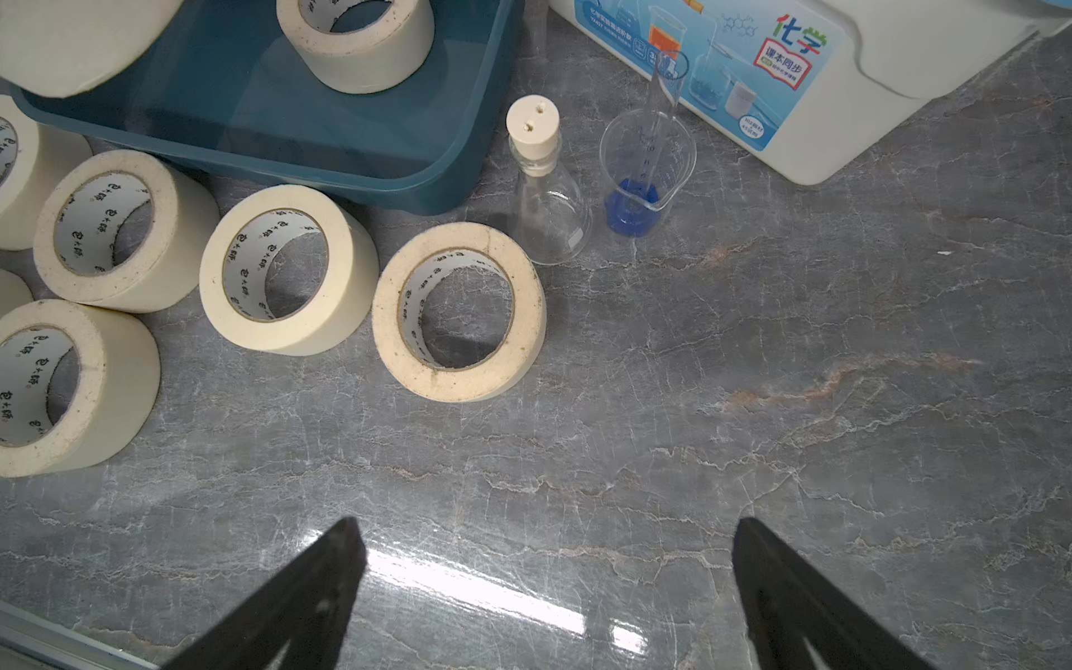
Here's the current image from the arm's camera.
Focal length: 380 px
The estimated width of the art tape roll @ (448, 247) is 5 inches.
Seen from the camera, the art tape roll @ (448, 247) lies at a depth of 10 inches.
